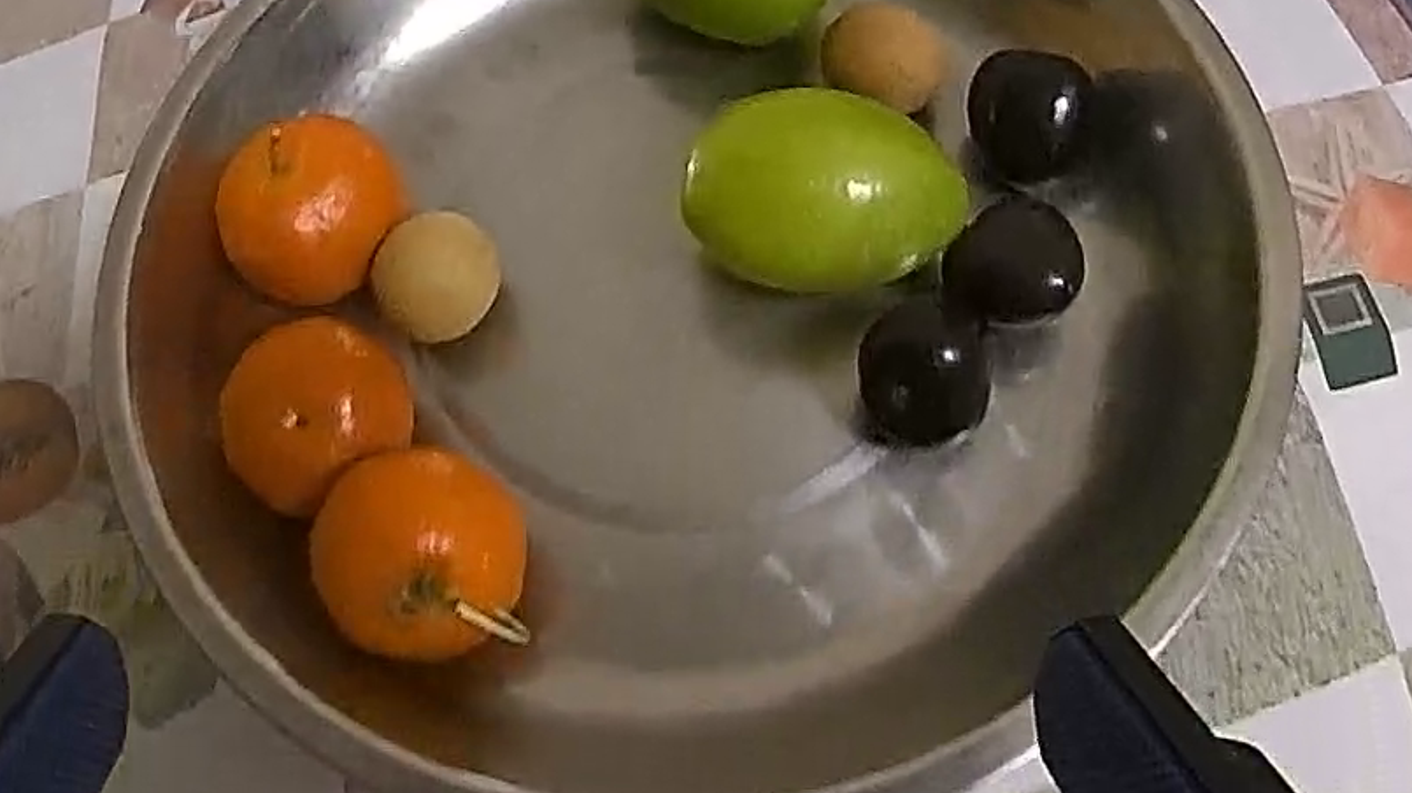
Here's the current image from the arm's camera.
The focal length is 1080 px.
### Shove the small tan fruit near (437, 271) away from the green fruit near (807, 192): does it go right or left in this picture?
left

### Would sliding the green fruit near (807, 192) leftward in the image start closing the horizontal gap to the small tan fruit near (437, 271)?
yes

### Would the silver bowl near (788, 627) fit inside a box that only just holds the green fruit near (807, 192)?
no

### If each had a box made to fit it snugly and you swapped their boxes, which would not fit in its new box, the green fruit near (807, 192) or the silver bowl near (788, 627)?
the silver bowl

